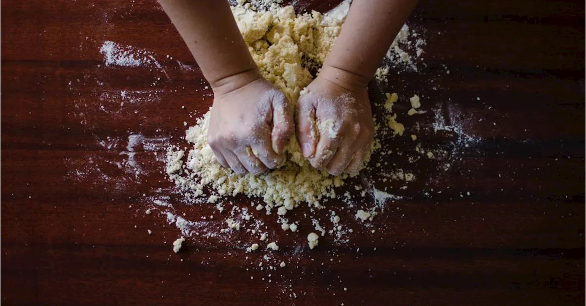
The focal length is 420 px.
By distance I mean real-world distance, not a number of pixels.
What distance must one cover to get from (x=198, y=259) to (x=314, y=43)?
42 centimetres

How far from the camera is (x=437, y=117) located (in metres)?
0.73

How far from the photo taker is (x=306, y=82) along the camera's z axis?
699mm

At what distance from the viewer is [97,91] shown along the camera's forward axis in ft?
2.39

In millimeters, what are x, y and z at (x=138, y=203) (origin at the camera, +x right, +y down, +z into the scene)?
(-257, 84, 696)

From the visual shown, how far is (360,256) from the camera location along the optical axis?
0.69 metres

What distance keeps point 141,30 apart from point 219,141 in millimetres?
286

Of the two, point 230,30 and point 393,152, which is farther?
point 393,152

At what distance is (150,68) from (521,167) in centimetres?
67

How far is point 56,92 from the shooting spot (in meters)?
0.73

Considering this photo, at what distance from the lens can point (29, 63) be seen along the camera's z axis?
74cm

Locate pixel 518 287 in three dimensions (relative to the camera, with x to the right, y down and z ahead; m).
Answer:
(0.37, 0.22, 0.70)

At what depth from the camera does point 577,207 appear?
722 mm

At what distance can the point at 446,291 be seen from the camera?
69 centimetres

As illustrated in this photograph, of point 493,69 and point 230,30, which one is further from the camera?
point 493,69

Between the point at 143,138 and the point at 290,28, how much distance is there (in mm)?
312

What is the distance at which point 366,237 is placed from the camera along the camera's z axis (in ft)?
2.27

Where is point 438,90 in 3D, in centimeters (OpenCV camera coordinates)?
(26, -11, 74)

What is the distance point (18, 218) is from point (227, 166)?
0.36 m

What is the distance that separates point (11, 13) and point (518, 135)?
36.8 inches
